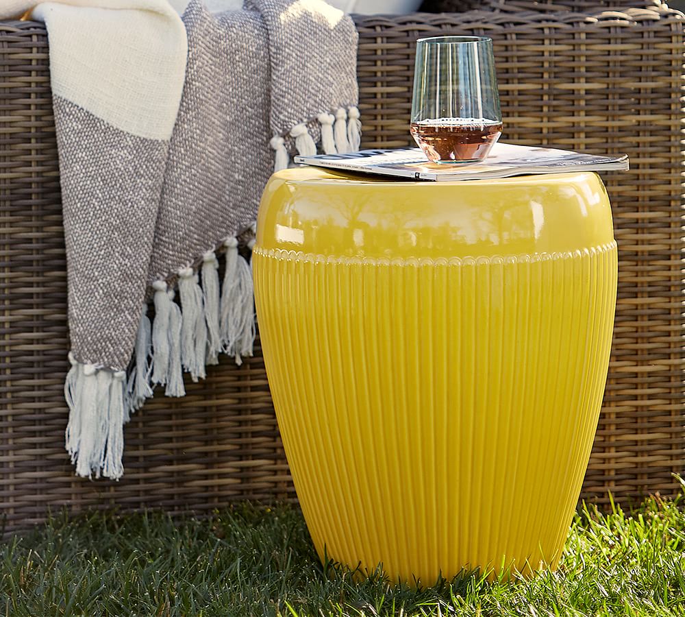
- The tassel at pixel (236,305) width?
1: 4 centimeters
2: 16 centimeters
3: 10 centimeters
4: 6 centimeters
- 1
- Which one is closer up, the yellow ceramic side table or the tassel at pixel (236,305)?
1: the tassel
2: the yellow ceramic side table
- 2
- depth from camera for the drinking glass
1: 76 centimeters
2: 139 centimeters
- 2
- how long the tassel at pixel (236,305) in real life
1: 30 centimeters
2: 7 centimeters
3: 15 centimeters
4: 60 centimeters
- 3
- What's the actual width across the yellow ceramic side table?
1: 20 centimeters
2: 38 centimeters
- 2
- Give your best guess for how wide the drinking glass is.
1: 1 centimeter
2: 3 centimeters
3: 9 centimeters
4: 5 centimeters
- 3
